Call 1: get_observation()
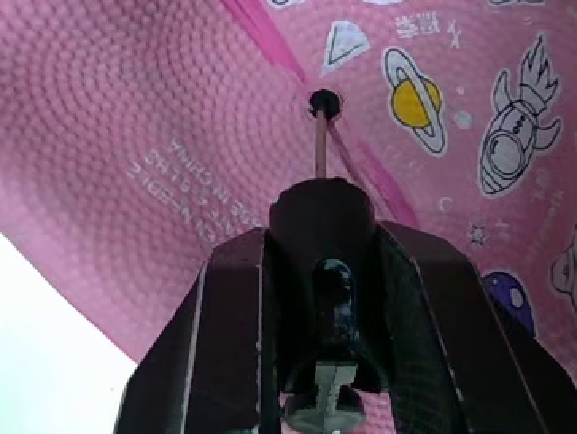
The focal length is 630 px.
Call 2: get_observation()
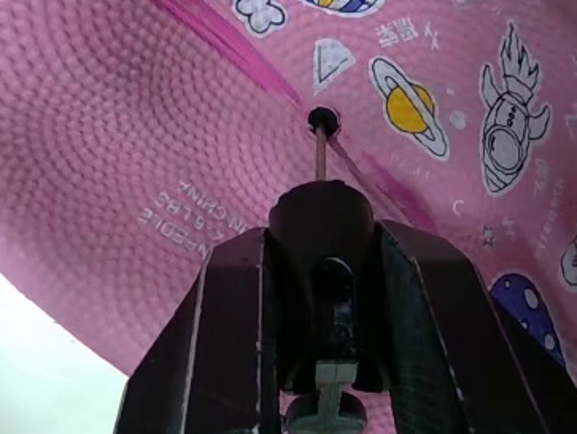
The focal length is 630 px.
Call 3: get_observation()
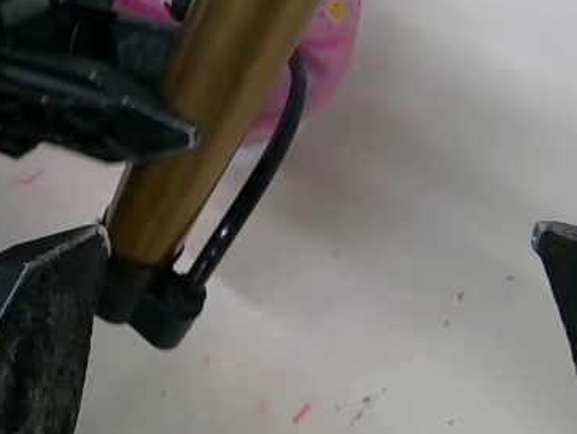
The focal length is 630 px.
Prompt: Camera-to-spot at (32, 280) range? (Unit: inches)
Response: 2.9

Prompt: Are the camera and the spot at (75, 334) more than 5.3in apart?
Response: no

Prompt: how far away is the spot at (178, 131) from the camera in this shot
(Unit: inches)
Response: 6.4

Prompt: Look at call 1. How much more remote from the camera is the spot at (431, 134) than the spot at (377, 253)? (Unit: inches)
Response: 1.0

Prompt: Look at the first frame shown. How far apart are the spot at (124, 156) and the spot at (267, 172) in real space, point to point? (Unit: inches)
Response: 1.2

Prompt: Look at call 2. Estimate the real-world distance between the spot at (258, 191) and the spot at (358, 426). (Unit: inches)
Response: 1.9

